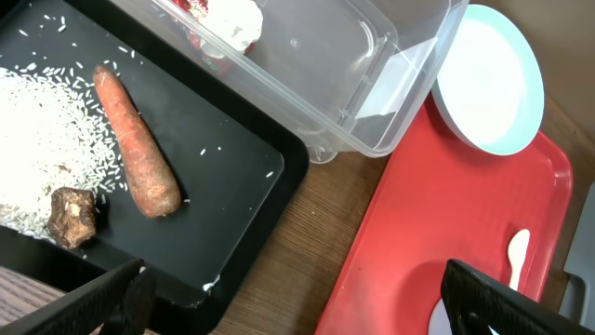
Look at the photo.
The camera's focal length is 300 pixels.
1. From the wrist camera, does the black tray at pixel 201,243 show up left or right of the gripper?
Left.
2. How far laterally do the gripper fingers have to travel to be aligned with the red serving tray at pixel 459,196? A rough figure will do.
Right by 20 cm.
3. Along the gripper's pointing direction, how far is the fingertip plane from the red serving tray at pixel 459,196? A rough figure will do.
Around 25 cm.
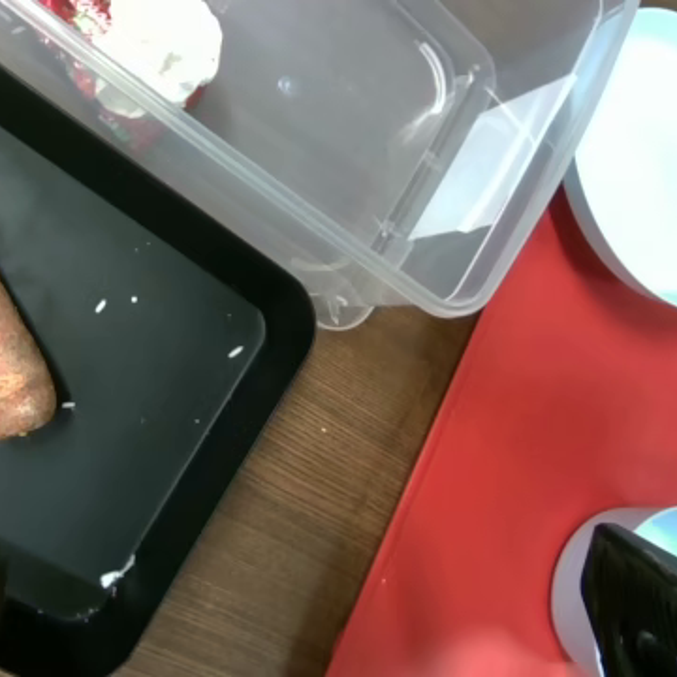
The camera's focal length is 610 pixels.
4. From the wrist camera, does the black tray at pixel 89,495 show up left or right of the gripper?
Left.
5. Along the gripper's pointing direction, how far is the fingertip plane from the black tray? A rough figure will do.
Around 14 cm.
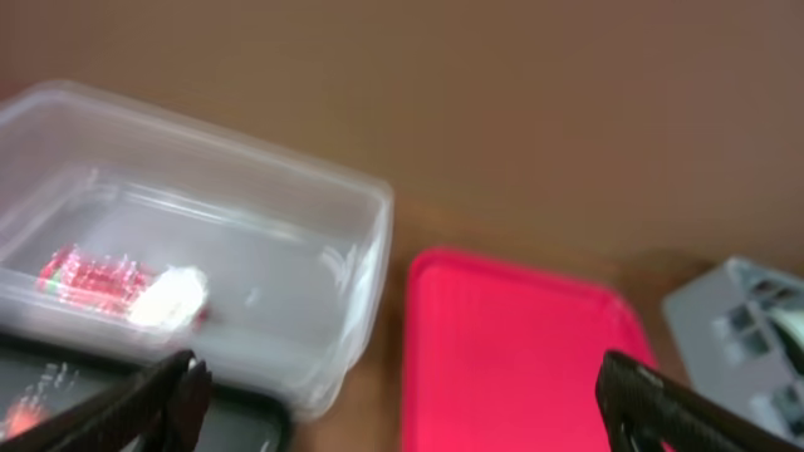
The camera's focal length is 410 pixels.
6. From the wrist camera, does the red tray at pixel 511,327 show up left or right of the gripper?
Right.
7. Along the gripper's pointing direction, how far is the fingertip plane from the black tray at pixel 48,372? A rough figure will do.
Around 15 cm.
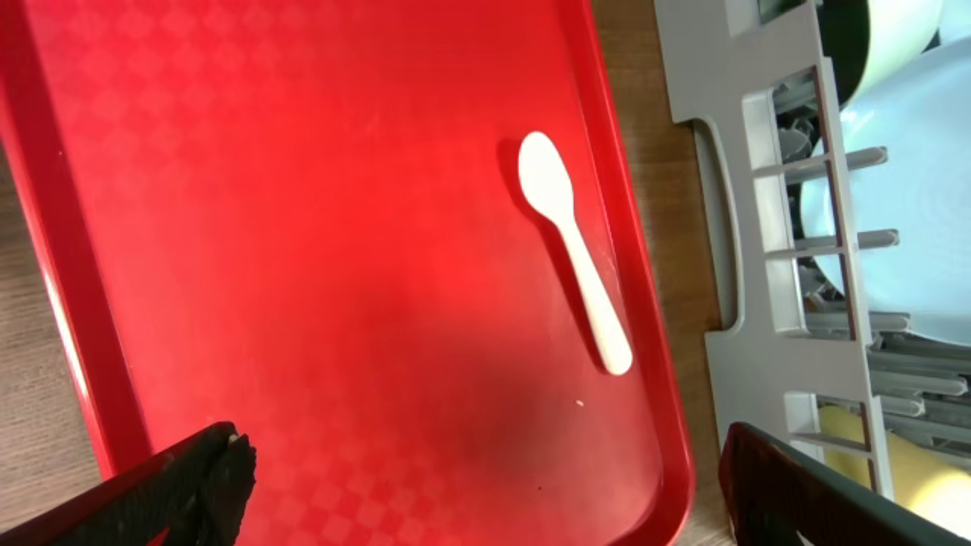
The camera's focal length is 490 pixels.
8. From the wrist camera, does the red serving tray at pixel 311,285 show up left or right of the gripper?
Left.
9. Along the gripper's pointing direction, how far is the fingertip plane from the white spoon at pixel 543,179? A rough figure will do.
Around 22 cm.
